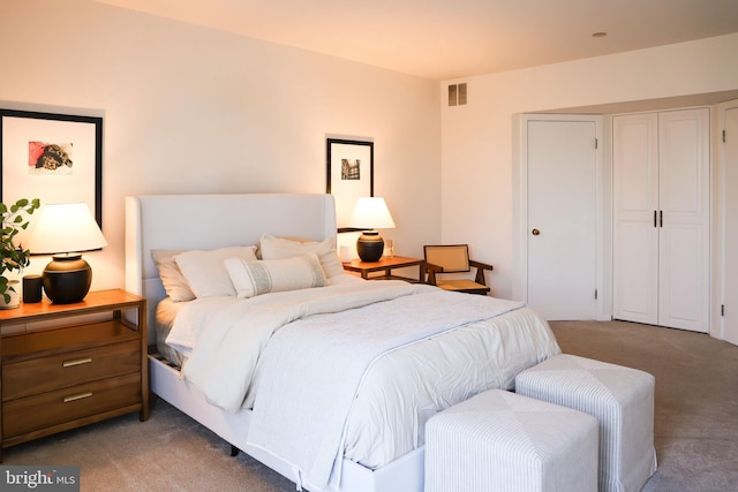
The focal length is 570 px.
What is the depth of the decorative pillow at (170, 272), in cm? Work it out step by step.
Edge pixels: (165, 249), (179, 302)
Physical size ≈ 33.6 cm
Size in pixels = √((179 − 165)² + (302 − 249)²) = 55 px
Depth = focal length × physical size / size in pixels = 570 × 33.6 / 55 = 348.2 cm
